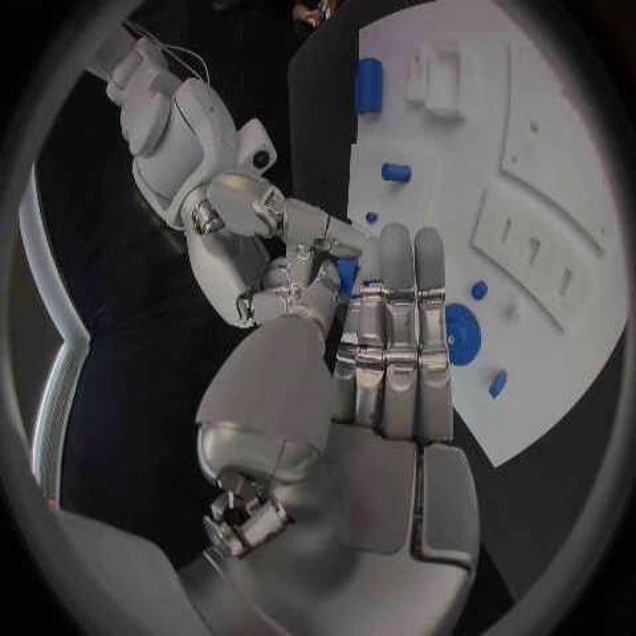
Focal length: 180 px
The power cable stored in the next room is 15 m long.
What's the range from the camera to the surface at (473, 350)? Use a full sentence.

The camera is separated from the surface at (473, 350) by 15 cm.

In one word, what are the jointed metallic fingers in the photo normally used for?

Grasping

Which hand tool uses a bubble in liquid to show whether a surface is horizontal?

A spirit level

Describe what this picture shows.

Two silver-grey robotic hands are held together beside a white work surface with several blue parts on it.

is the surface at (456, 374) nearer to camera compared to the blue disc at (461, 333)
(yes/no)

No

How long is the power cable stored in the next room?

15 m

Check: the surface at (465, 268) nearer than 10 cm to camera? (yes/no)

No

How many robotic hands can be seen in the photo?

There are two robotic hands.

